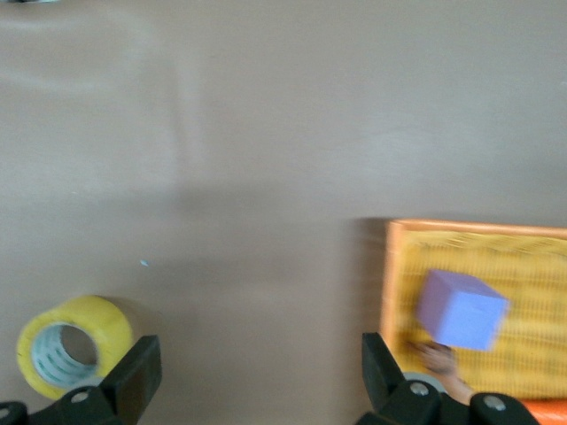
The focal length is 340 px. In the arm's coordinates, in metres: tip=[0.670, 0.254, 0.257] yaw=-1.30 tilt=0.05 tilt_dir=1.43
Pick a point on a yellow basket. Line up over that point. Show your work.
Yellow basket: pixel (520, 260)
Going straight down, the gripper lands at: (284, 242)
Error right in the picture ≈ 0.282 m
Error up in the picture ≈ -0.022 m
Picture right, in the arm's axes = (cos(yaw), sin(yaw)) = (cos(-1.30), sin(-1.30)) = (0.267, -0.964)
Picture up, in the arm's axes = (-sin(yaw), cos(yaw)) = (0.964, 0.267)
Move = error right · picture right + error up · picture up = 0.282 · (0.267, -0.964) + (-0.022) · (0.964, 0.267) = (0.054, -0.278) m
New position = tip + move = (0.670, 0.254) + (0.054, -0.278) = (0.724, -0.024) m
Distance to move = √(0.054² + (-0.278)²) = 0.283 m
Already lined up (within 0.02 m)? 0.283 ≥ 0.02, so no
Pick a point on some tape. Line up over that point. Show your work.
Tape: pixel (50, 369)
Going straight down, the gripper lands at: (284, 242)
Error right in the picture ≈ -0.279 m
Error up in the picture ≈ -0.146 m
Picture right, in the arm's axes = (cos(yaw), sin(yaw)) = (cos(-1.30), sin(-1.30)) = (0.267, -0.964)
Picture up, in the arm's axes = (-sin(yaw), cos(yaw)) = (0.964, 0.267)
Move = error right · picture right + error up · picture up = -0.279 · (0.267, -0.964) + (-0.146) · (0.964, 0.267) = (-0.215, 0.230) m
New position = tip + move = (0.670, 0.254) + (-0.215, 0.230) = (0.455, 0.484) m
Distance to move = √((-0.215)² + 0.230²) = 0.315 m
Already lined up (within 0.02 m)? 0.315 ≥ 0.02, so no
